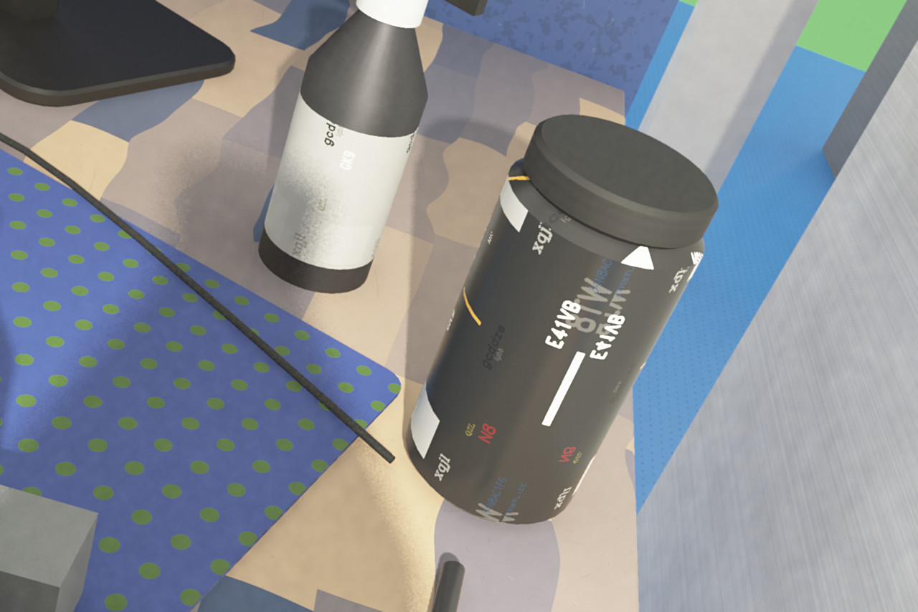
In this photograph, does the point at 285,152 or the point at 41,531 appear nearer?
the point at 41,531

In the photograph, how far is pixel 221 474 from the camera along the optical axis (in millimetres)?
395

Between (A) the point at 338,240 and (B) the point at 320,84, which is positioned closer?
(B) the point at 320,84

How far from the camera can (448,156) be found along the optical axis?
0.695 meters

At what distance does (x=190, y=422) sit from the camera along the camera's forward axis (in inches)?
16.22

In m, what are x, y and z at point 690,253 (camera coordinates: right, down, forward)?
(0.081, -0.018, 0.368)

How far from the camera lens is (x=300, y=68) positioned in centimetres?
73.4

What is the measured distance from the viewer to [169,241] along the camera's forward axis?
51.1cm

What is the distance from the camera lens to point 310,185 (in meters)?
0.488

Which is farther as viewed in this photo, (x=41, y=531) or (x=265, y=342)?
(x=265, y=342)

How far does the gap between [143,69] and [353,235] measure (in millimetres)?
217

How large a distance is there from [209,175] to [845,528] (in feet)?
1.586

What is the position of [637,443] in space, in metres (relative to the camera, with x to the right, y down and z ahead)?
(0.305, 0.234, 1.793)

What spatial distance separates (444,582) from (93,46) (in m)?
0.420

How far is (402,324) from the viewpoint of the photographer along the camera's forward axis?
0.519 m

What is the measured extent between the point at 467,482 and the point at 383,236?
8.18 inches

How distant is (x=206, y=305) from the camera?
0.476 metres

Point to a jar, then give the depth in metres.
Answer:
(557,316), 0.365 metres
